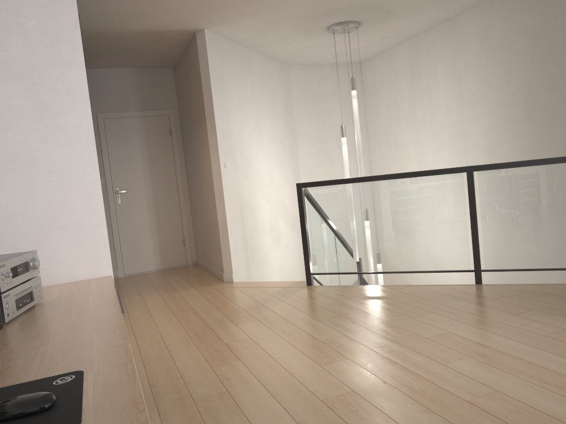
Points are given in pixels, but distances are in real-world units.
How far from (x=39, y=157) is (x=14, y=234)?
0.31 metres

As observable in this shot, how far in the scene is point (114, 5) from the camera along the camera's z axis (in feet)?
13.9

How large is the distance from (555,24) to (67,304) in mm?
4779

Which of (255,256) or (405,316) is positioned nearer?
(405,316)

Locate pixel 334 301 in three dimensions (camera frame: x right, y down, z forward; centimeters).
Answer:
(43, 75, 408)

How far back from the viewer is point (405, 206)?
4.33m

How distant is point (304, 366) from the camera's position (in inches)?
109

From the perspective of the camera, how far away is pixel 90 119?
6.51 feet

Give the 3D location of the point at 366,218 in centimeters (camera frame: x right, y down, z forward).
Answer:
(76, 6, 449)

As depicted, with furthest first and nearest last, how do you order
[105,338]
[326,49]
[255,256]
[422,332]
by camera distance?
[326,49], [255,256], [422,332], [105,338]

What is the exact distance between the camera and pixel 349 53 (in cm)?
688

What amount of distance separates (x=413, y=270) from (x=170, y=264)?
353 cm

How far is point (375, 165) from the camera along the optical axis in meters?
7.60

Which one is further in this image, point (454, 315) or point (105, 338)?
point (454, 315)

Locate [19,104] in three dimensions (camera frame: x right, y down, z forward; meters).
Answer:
(-1.02, -0.41, 1.89)

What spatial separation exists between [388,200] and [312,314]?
130 cm

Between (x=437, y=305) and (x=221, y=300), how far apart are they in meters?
1.95

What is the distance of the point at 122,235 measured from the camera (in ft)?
21.0

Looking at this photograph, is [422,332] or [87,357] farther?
[422,332]

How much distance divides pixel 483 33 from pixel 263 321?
392cm

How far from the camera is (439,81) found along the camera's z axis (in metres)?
6.03

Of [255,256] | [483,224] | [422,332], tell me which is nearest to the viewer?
[422,332]

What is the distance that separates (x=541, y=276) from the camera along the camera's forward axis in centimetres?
499
